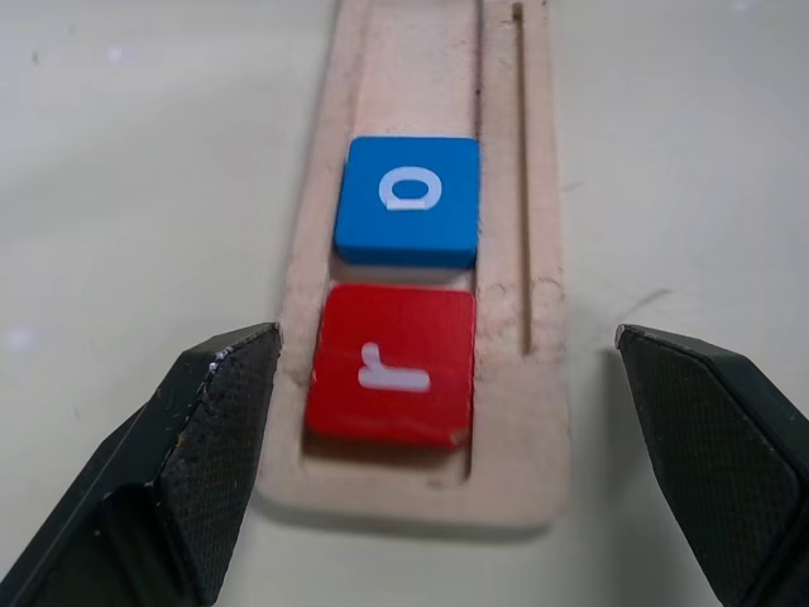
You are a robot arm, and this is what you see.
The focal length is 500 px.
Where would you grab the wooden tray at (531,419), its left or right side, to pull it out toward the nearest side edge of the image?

right

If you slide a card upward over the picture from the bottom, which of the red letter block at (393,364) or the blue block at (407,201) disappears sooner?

the red letter block

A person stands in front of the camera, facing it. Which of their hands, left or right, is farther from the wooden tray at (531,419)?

right

